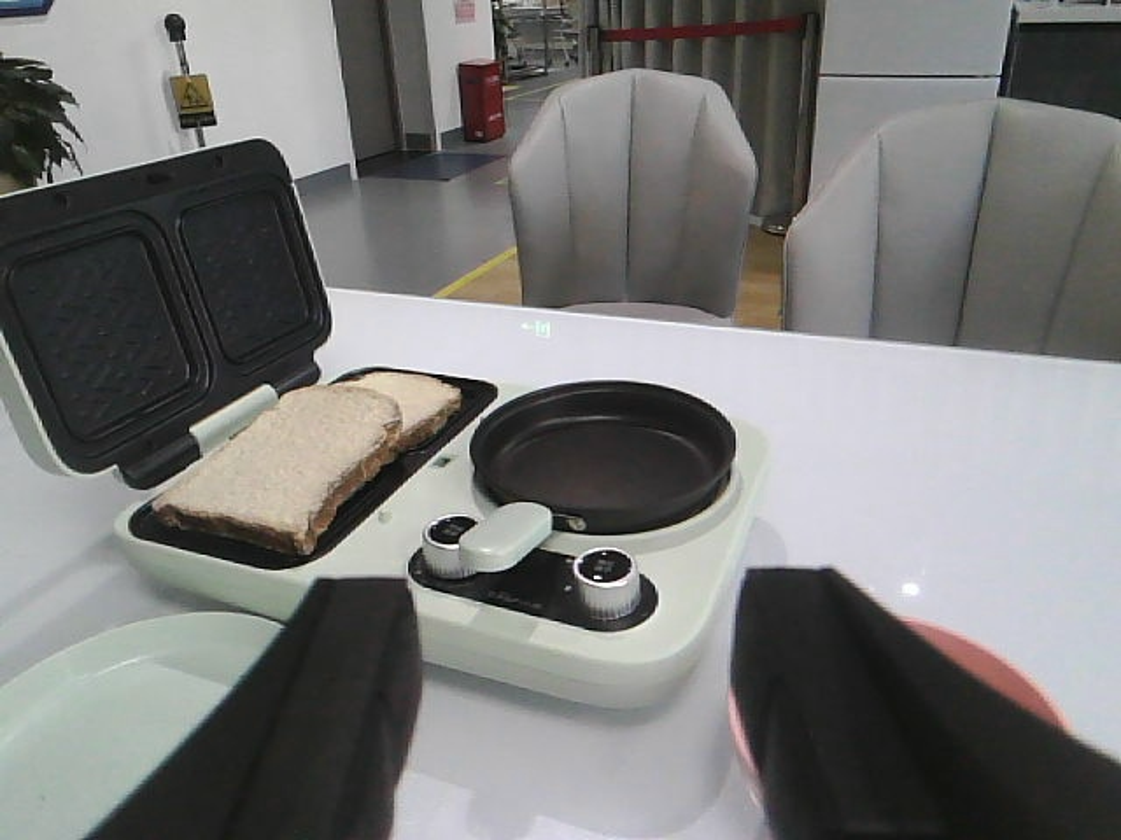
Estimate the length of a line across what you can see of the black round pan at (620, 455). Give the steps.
Real size ≈ 15.7 cm
Edge pixels: (472, 457), (733, 457)
Apparent size = 733 - 472 = 261 px
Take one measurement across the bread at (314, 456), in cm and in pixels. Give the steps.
Real size ≈ 13.2 cm
Edge pixels: (222, 535), (386, 397)
Apparent size = √((386 - 222)² + (535 - 397)²) = 214 px
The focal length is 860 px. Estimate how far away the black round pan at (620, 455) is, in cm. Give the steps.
Depth = focal length × real size / apparent size = 860 × 15.7 / 261 = 51.7 cm
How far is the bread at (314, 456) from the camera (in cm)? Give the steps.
Depth = focal length × real size / apparent size = 860 × 13.2 / 214 = 53.0 cm
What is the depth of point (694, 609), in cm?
41.6
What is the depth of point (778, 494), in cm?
61.3
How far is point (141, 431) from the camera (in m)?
0.54
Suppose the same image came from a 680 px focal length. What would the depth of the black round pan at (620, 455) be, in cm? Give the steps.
Depth = focal length × real size / apparent size = 680 × 15.7 / 261 = 40.9 cm
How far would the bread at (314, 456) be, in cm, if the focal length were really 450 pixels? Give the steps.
Depth = focal length × real size / apparent size = 450 × 13.2 / 214 = 27.8 cm
